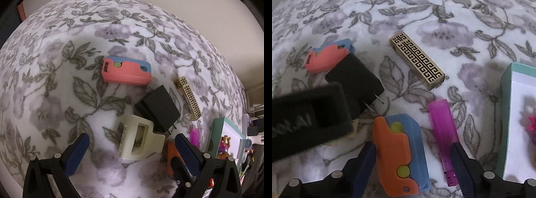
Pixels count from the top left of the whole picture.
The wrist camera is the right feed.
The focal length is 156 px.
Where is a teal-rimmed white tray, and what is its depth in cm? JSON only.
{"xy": [506, 102], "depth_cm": 12.3}
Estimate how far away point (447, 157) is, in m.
0.129
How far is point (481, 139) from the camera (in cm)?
13.8
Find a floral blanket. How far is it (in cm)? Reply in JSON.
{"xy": [434, 1], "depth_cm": 21.8}
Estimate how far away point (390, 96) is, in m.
0.164
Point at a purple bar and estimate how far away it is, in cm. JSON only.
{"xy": [442, 127], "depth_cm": 13.8}
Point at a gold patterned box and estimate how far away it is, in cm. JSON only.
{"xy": [417, 60], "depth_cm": 16.0}
